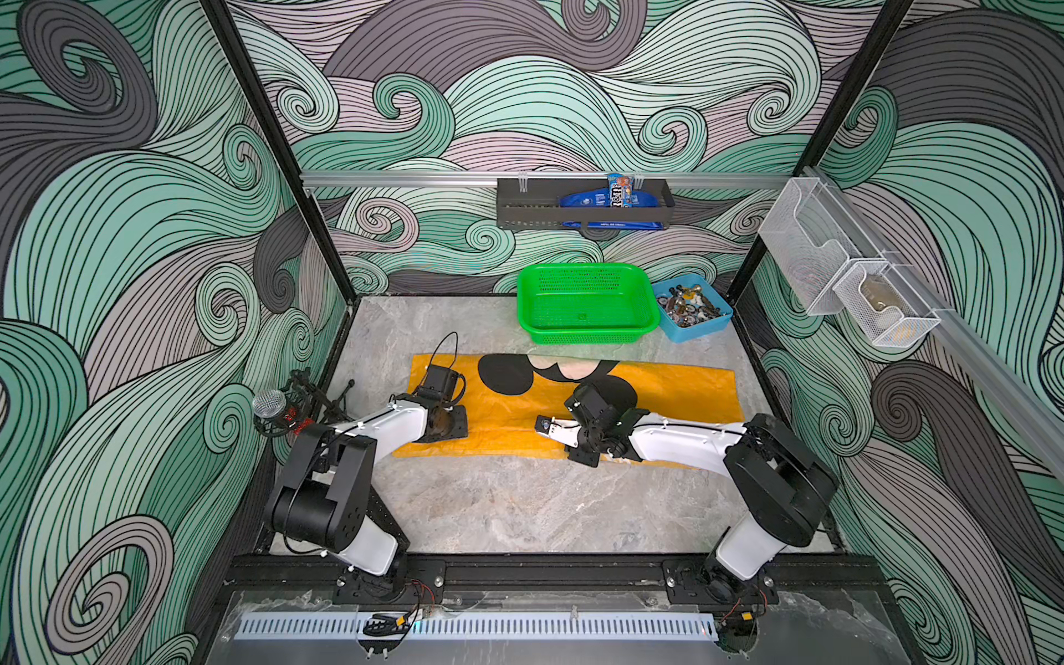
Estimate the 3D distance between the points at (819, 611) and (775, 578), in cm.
7.6
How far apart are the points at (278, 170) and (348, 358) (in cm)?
48.4
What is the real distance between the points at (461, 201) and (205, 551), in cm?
89.1
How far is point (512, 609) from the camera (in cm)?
72.7
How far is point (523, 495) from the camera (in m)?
0.856
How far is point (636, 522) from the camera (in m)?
0.819
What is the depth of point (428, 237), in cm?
113.7
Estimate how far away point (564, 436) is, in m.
0.809
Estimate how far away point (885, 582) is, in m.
0.754
